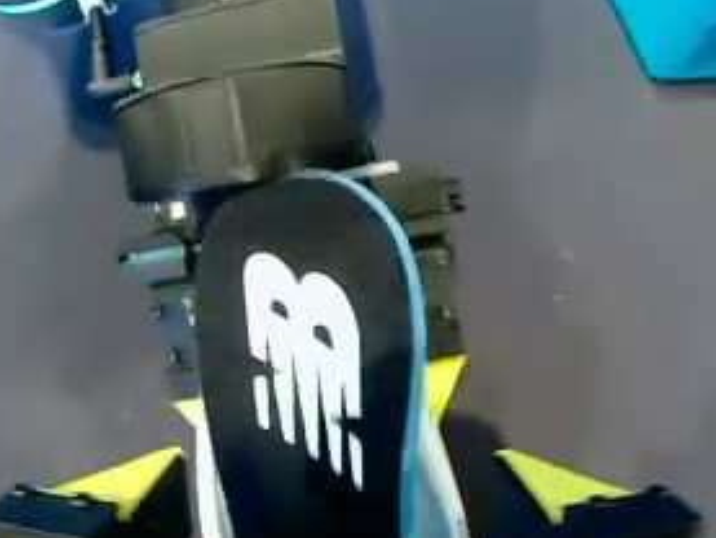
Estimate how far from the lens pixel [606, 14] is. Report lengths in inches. 11.7 inches.
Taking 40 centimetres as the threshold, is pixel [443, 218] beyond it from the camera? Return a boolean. False
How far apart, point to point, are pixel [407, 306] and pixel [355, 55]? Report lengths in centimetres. 23.4 centimetres.
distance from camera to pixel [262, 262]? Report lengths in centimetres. 12.8 centimetres.
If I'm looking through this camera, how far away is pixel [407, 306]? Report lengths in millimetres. 116 millimetres.
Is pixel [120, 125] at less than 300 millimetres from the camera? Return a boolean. True
